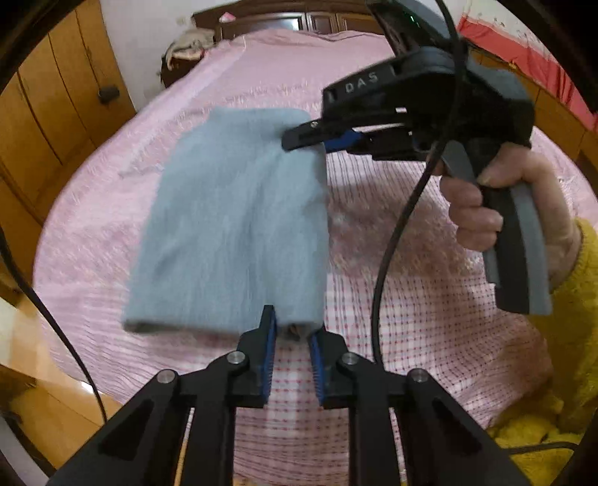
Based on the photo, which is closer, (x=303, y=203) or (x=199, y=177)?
(x=303, y=203)

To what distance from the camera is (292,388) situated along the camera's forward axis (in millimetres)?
132

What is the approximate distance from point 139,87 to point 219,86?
2.087 metres

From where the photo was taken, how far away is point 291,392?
13.1 centimetres

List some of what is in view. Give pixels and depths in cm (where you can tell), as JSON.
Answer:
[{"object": "mustard-yellow fuzzy sleeve", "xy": [576, 318]}, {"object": "dark carved wooden headboard", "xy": [283, 22]}, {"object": "black cable", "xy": [404, 224]}, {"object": "pink bedspread", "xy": [429, 306], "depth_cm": 15.3}]

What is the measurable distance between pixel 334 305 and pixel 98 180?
42.2 cm

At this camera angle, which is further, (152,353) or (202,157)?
(202,157)

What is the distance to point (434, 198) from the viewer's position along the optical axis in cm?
20.9

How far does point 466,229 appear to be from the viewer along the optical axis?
4.30 inches

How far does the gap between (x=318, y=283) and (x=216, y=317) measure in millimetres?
66

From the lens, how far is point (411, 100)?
0.090 meters

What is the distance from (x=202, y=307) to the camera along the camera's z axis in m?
0.137

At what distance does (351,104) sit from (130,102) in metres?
2.616

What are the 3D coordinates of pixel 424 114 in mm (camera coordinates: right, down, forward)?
(80, -83, 98)

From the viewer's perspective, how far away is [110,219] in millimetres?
236

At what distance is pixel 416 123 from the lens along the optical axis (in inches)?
4.29

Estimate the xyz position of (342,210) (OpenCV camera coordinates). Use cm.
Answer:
(4.9, -4.1, 20.2)
